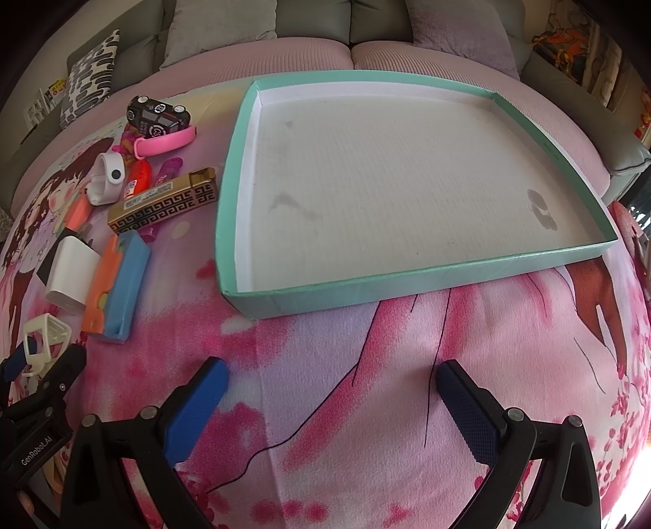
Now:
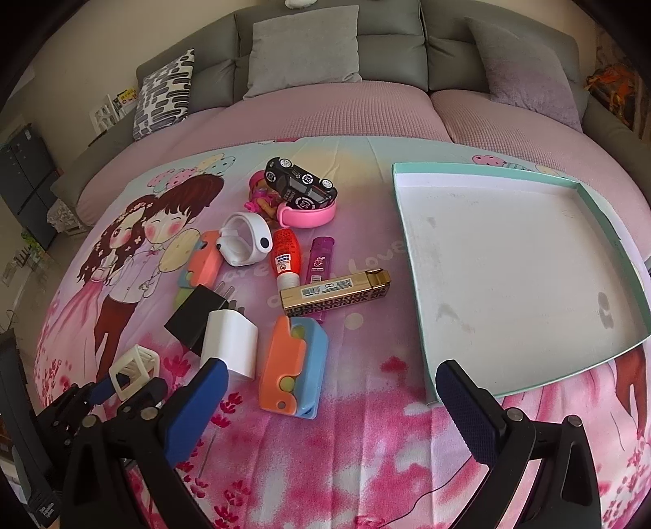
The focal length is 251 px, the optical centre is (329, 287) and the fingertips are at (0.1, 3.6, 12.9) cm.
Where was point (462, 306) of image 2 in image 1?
[309, 194]
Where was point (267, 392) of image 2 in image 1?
[87, 314]
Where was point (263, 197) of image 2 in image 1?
[128, 138]
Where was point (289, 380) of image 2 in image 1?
[104, 297]
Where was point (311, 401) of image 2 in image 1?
[120, 318]
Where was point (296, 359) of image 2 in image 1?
[111, 273]
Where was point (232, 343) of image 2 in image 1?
[65, 268]
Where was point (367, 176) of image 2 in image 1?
[237, 103]
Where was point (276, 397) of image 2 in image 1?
[91, 317]
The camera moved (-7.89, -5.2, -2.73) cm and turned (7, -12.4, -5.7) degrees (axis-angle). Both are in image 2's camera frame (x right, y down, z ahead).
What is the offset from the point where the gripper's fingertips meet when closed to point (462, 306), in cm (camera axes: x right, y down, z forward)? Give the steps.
Same point in image 1: (309, 194)
Lens distortion: too large to triangulate
Depth by eye ≈ 17.4 cm
Right of the camera ≈ 10.3 cm
Down from the camera ≈ 1.5 cm
Offset = (right, down, depth) - fingertips = (10.3, 1.5, 17.4) - (0.1, 3.6, 12.9) = (10.2, -2.1, 4.5) cm
Between the fingers? no
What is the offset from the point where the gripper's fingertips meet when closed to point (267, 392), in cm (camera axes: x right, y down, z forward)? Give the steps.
Same point in image 1: (87, 314)
Lens distortion: too large to triangulate
Depth by eye ≈ 14.7 cm
Right of the camera ≈ -4.0 cm
Down from the camera ≈ 6.7 cm
Offset = (right, down, depth) - fingertips = (-4.0, 6.7, 14.7) - (0.1, 3.6, 12.9) = (-4.1, 3.1, 1.8) cm
Between the fingers? no
